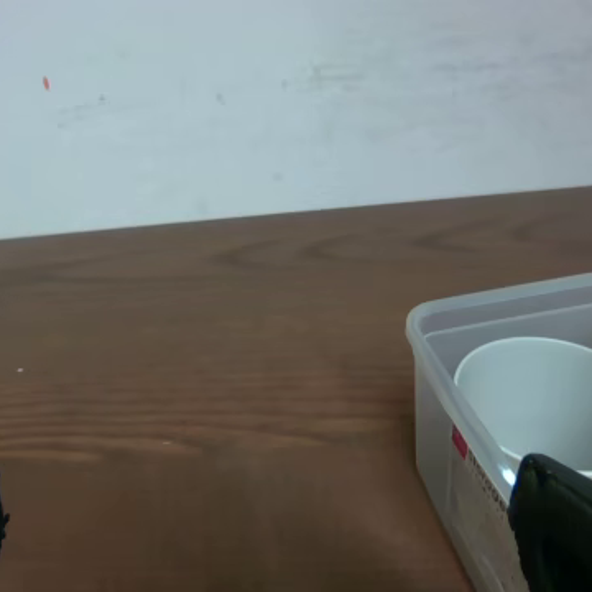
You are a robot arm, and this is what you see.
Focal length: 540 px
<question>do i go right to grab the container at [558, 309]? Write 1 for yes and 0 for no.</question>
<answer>1</answer>
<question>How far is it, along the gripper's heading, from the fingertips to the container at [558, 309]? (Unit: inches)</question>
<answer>~6.7 inches</answer>
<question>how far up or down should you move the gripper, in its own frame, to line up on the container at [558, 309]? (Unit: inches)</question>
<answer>2.1 inches down</answer>
